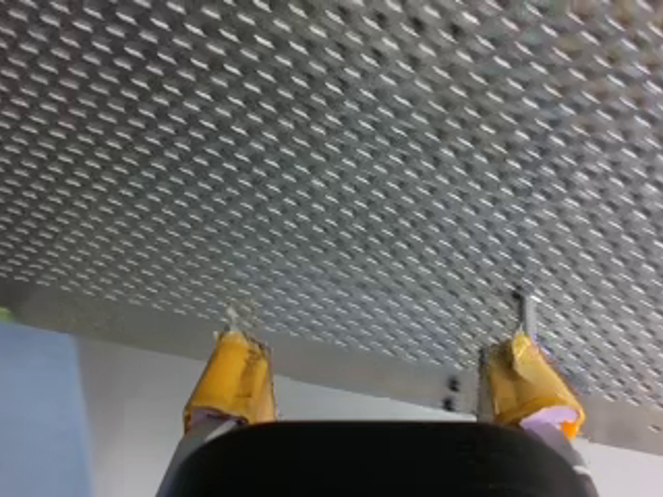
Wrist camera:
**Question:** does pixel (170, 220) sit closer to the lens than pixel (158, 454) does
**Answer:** Yes

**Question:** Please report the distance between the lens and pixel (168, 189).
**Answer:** Around 451 millimeters

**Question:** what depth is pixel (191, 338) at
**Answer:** Around 565 millimeters

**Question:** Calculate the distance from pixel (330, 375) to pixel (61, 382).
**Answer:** Around 336 millimeters

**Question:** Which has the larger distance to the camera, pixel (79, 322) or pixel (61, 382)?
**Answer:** Pixel (61, 382)

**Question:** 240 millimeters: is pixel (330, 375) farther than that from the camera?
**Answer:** Yes

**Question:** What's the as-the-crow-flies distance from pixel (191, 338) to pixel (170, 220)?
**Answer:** Around 138 millimeters

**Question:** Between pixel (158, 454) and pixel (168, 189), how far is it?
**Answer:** Around 441 millimeters

